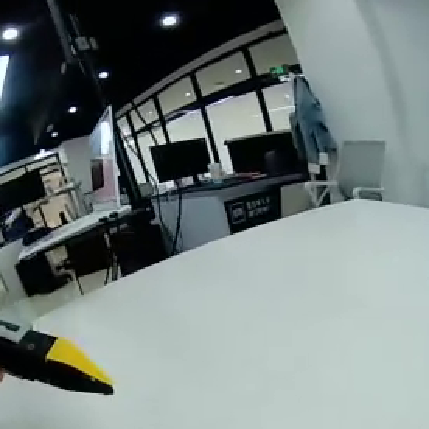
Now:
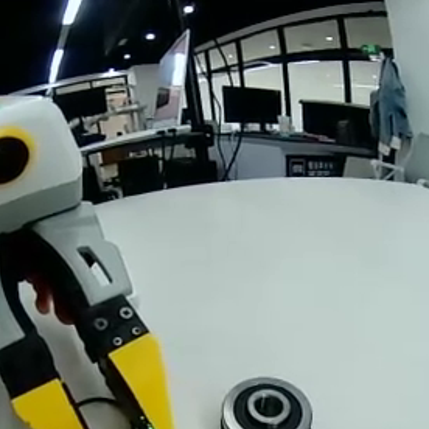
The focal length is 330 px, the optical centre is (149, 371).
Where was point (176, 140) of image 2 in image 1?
[119, 222]
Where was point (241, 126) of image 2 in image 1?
[175, 183]
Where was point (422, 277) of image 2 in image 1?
[384, 311]
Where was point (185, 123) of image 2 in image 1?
[124, 200]
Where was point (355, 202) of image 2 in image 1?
[302, 244]
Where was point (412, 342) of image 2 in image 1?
[389, 391]
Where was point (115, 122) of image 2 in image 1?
[56, 203]
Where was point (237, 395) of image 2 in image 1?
out of view
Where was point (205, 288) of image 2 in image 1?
[184, 391]
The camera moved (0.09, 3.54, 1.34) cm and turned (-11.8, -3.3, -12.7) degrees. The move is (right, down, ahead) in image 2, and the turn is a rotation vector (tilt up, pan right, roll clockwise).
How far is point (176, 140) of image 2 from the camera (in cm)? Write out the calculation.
In image 1: (119, 222)
Lens distortion: too large to triangulate
Depth ≈ 58.5 cm
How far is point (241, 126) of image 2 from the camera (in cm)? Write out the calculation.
In image 1: (175, 183)
Lens distortion: too large to triangulate
Depth ≈ 194.8 cm
